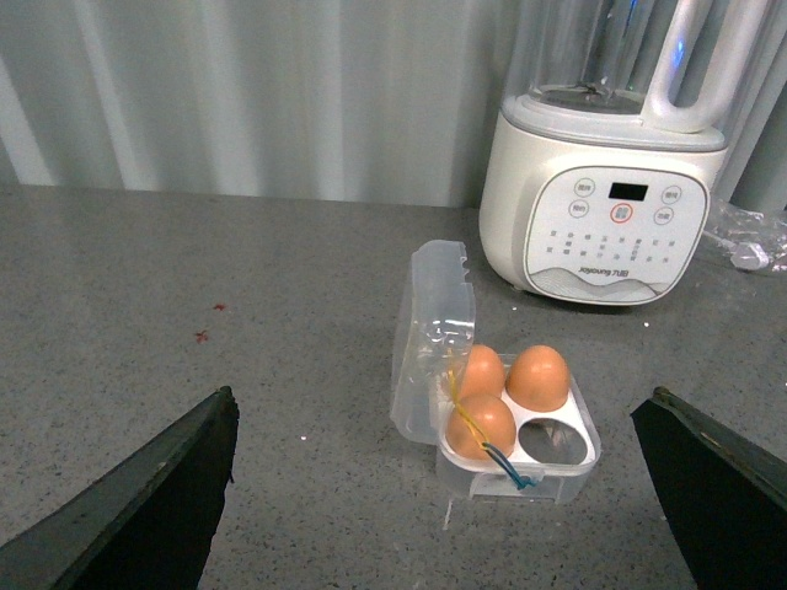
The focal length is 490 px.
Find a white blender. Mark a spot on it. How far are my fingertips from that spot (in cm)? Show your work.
Where the fingertips would meet: at (436, 405), depth ≈ 10.2 cm
White blender: at (610, 146), depth ≈ 41.3 cm
Forward = object depth − fingertip depth = 41.3 − 10.2 = 31.1 cm
Right of the fingertips ≈ 17.5 cm
Down from the fingertips ≈ -15.3 cm
Total distance = √(forward² + right² + down²) = √(31.1² + 17.5² + (-15.3)²) = 38.8 cm
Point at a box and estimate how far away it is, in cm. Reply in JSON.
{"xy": [556, 454], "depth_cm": 30.3}
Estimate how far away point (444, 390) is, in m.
0.271
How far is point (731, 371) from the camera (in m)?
0.429
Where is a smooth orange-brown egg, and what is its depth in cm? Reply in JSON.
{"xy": [485, 374], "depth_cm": 32.3}
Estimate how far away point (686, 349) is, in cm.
45.4
